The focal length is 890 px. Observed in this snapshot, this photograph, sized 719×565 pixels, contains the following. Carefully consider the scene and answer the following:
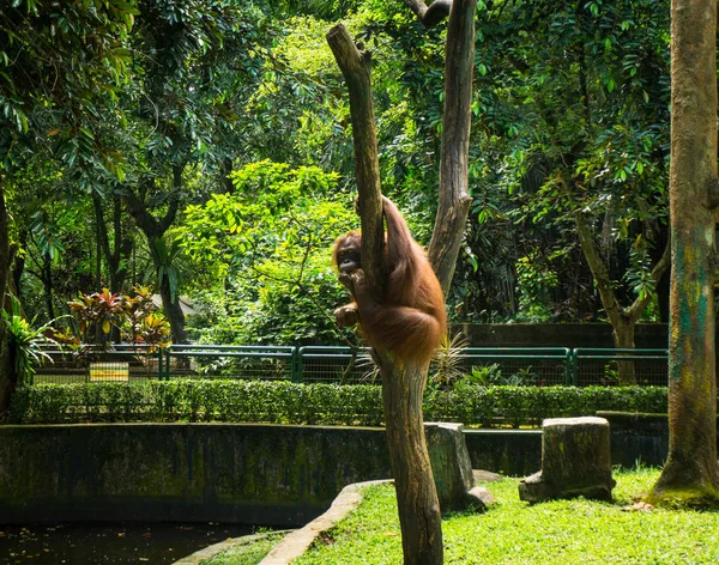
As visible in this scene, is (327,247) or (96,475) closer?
(96,475)

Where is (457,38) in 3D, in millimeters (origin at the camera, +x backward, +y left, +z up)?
(-4773, -523, 1306)

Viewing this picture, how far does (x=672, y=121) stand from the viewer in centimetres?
670

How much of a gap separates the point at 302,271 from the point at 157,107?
9.39 ft

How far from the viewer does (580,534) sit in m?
5.39

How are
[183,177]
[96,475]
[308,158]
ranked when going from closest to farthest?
[96,475]
[308,158]
[183,177]

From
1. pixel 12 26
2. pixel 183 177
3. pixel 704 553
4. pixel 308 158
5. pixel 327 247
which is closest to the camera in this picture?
pixel 704 553

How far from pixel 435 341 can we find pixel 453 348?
6.45 metres

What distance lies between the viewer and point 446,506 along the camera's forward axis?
6.83m

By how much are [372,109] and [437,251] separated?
0.95 metres

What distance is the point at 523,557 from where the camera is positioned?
5.08 metres

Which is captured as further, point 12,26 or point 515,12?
point 515,12

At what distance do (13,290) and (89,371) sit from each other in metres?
2.00

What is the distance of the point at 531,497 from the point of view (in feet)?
21.8

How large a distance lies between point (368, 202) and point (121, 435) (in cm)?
694

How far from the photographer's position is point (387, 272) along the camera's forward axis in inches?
167

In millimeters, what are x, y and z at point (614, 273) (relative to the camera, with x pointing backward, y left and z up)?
(-14023, -4008, 141)

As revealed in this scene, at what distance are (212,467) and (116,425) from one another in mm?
1207

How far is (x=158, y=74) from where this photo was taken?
9398mm

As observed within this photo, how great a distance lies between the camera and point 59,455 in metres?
10.1

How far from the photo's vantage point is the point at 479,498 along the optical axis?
676 centimetres

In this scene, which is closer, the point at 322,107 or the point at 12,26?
the point at 12,26

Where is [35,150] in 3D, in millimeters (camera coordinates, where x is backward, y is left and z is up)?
(-7812, 2842, 1161)
